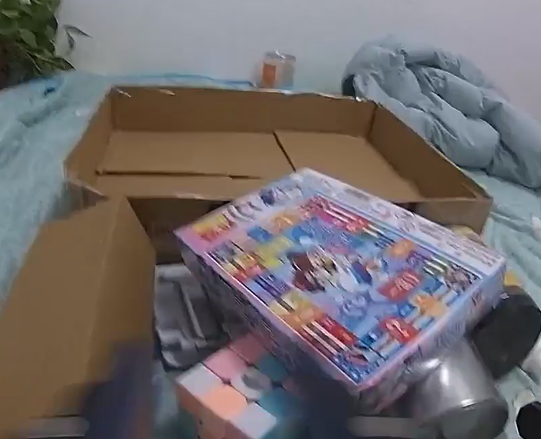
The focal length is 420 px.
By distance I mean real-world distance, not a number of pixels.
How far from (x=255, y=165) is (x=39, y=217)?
30.4 cm

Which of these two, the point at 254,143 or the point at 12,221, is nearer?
the point at 12,221

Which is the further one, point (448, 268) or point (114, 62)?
point (114, 62)

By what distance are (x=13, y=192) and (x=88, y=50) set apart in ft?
2.371

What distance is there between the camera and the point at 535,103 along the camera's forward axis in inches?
55.45

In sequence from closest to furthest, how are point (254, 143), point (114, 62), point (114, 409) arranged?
point (114, 409), point (254, 143), point (114, 62)

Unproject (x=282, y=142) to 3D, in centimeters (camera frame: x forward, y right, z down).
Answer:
(69.3, 2.1, -12.8)

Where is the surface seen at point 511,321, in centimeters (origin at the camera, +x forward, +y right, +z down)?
(24.1, 16.2, 6.5)

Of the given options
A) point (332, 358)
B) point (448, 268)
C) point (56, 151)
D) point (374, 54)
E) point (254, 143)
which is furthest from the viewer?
point (374, 54)

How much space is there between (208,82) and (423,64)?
1.757 feet

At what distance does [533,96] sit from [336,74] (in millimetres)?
881

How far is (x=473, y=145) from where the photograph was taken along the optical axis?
2.449 ft

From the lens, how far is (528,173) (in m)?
0.751

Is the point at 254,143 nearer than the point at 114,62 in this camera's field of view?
Yes

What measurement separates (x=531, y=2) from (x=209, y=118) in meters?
1.385

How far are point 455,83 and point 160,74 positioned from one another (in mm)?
742

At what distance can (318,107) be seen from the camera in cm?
73.3

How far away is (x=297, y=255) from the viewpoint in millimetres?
268

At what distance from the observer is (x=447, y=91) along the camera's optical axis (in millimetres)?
784

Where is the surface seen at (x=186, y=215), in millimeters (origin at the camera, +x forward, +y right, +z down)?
(376, -76, -3)

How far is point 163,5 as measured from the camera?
3.272ft

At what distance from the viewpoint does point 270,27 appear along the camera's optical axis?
109.8 cm

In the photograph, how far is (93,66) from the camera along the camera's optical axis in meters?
1.028
